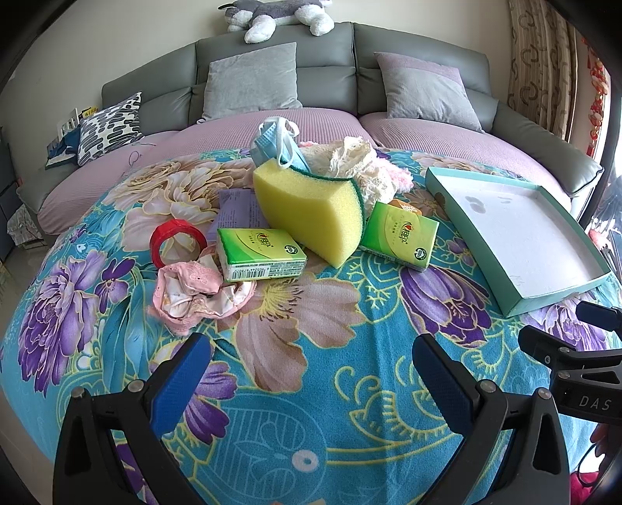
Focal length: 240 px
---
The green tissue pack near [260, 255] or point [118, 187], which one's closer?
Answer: The green tissue pack near [260, 255].
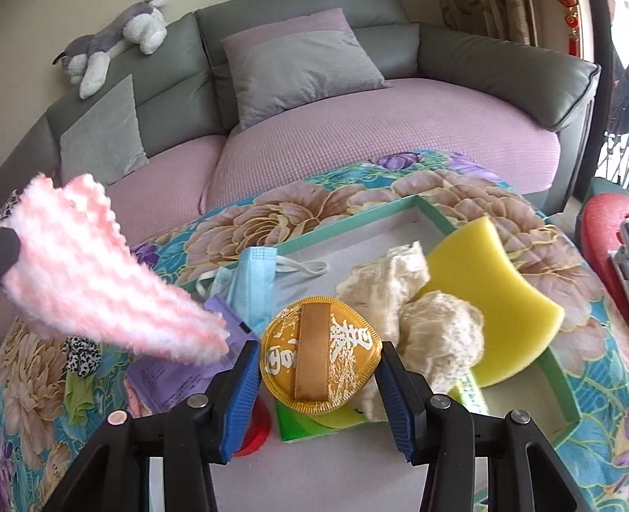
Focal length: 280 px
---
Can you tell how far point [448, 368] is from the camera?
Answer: 0.112 metres.
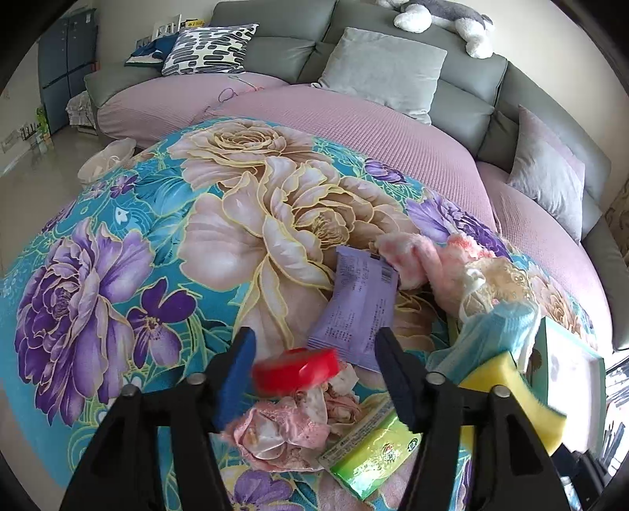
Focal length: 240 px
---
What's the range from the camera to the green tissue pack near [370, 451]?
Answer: 0.108 metres.
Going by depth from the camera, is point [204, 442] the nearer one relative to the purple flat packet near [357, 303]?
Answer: Yes.
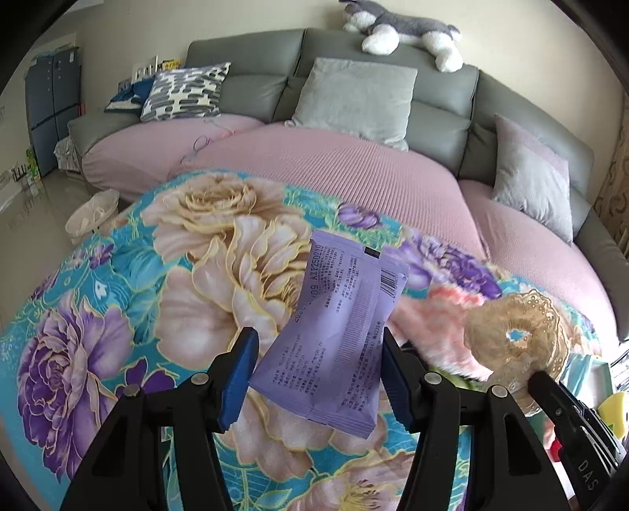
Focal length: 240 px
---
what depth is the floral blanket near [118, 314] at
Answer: 0.191 metres.
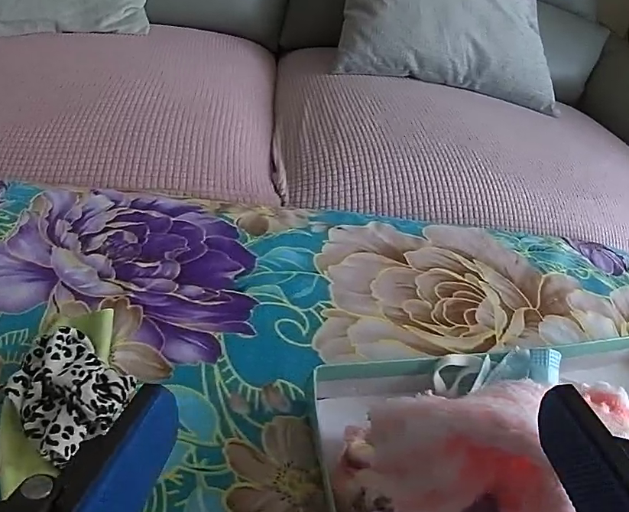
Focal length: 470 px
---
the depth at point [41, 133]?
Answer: 0.405 metres.
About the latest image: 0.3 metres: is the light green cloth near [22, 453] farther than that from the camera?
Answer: No.
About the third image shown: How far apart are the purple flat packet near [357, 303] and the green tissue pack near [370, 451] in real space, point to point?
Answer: 0.108 metres.
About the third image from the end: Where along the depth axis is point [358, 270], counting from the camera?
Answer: 0.196 metres.
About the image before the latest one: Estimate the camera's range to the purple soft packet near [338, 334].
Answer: 0.101 metres.
